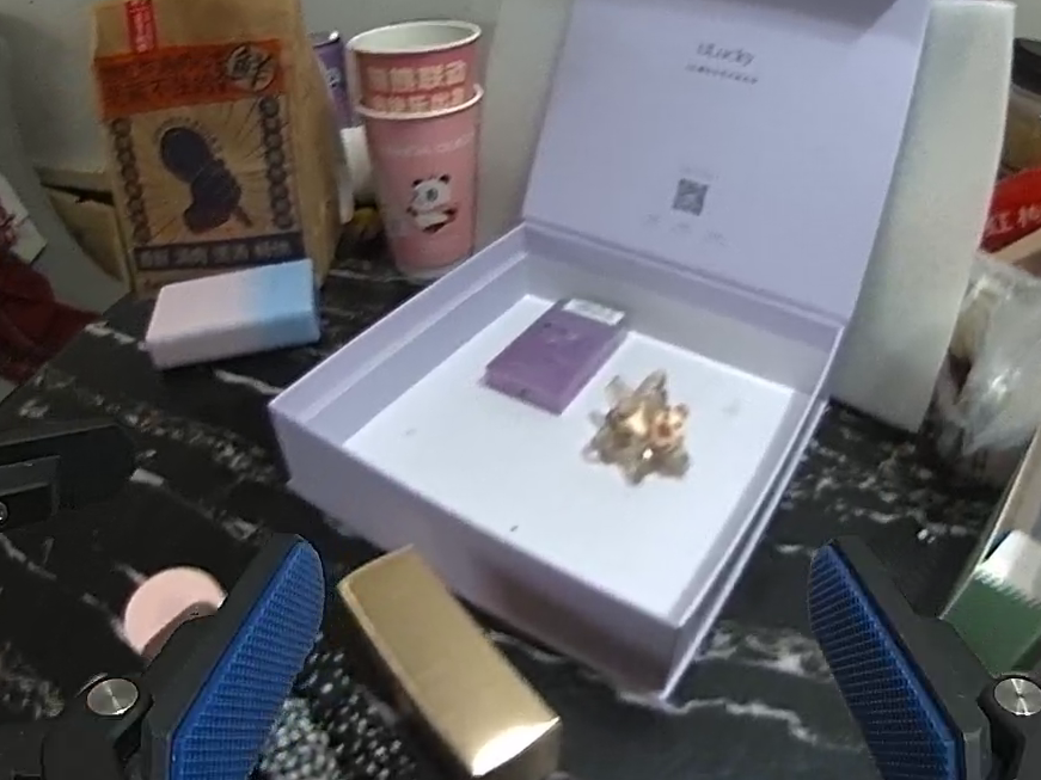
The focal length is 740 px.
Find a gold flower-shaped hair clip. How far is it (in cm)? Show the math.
Pixel: (638, 442)
Endpoints: (637, 382), (637, 483)
Apparent span = 483 − 382 = 101 px
True span ≈ 5.4 cm
Distance from the camera = focal length × true span ÷ apparent span = 740 × 5.4 ÷ 101 = 39.6 cm
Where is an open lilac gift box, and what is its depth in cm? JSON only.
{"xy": [330, 447], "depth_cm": 32.6}
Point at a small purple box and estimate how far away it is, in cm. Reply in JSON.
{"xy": [551, 355], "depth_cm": 44.3}
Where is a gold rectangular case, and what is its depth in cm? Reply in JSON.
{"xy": [449, 671], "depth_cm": 24.7}
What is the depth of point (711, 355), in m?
0.46
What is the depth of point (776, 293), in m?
0.42
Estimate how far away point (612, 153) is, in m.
0.46
